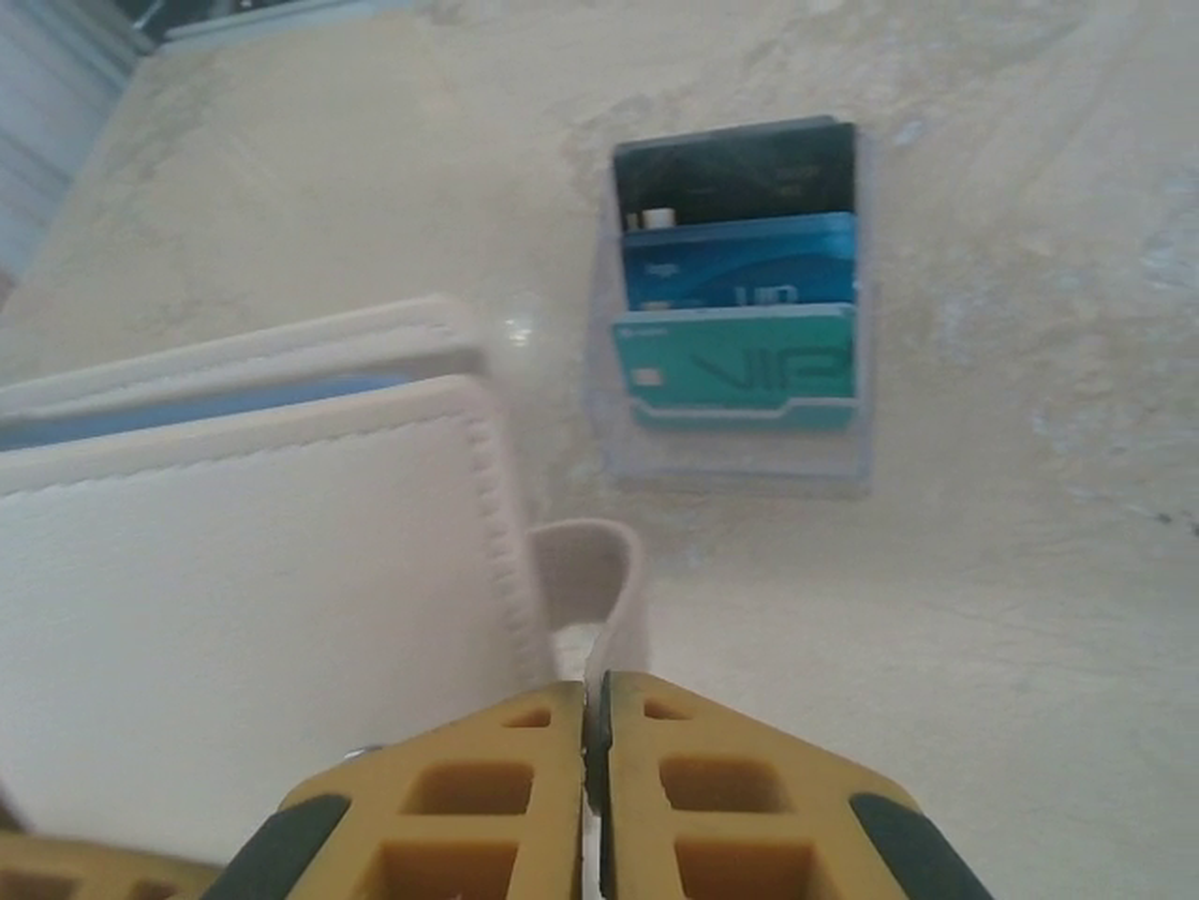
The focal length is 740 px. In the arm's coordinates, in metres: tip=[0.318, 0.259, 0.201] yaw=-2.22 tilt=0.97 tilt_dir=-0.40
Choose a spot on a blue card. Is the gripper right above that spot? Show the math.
Blue card: pixel (740, 261)
Going straight down, the gripper lands at: (791, 771)
Error right in the image ~ 0.008 m (measured parallel to the ground, though from here the point appears left of the landing spot)
Error up in the image ~ 0.171 m
Image right, in the arm's axes = (cos(yaw), sin(yaw)) = (cos(-2.22), sin(-2.22)) = (-0.605, -0.797)
Image up, in the arm's axes = (-sin(yaw), cos(yaw)) = (0.797, -0.605)
Move = error right * image right + error up * image up = 0.008 * (-0.605, -0.797) + 0.171 * (0.797, -0.605) = (0.131, -0.110) m
Goal = tip + move = (0.318, 0.259) + (0.131, -0.110) = (0.449, 0.149) m
Distance to move = sqrt(0.131**2 + (-0.110)**2) = 0.171 m
Lined up (within 0.02 m)? 0.171 >= 0.02, so no
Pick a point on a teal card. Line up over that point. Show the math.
Teal card: pixel (740, 368)
Going straight down, the gripper lands at: (791, 771)
Error right in the image ~ 0.002 m
Error up in the image ~ 0.138 m
Image right, in the arm's axes = (cos(yaw), sin(yaw)) = (cos(-2.22), sin(-2.22)) = (-0.605, -0.797)
Image up, in the arm's axes = (-sin(yaw), cos(yaw)) = (0.797, -0.605)
Move = error right * image right + error up * image up = 0.002 * (-0.605, -0.797) + 0.138 * (0.797, -0.605) = (0.109, -0.085) m
Goal = tip + move = (0.318, 0.259) + (0.109, -0.085) = (0.427, 0.174) m
Distance to move = sqrt(0.109**2 + (-0.085)**2) = 0.138 m
Lined up before moving (within 0.02 m)? 0.138 >= 0.02, so no
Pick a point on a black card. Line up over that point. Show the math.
Black card: pixel (731, 179)
Going straight down, the gripper lands at: (791, 771)
Error right in the image ~ 0.009 m (measured parallel to the ground, though from here the point appears left of the landing spot)
Error up in the image ~ 0.203 m
Image right, in the arm's axes = (cos(yaw), sin(yaw)) = (cos(-2.22), sin(-2.22)) = (-0.605, -0.797)
Image up, in the arm's axes = (-sin(yaw), cos(yaw)) = (0.797, -0.605)
Move = error right * image right + error up * image up = 0.009 * (-0.605, -0.797) + 0.203 * (0.797, -0.605) = (0.156, -0.130) m
Goal = tip + move = (0.318, 0.259) + (0.156, -0.130) = (0.474, 0.129) m
Distance to move = sqrt(0.156**2 + (-0.130)**2) = 0.203 m
Lined up before moving (within 0.02 m)? 0.203 >= 0.02, so no
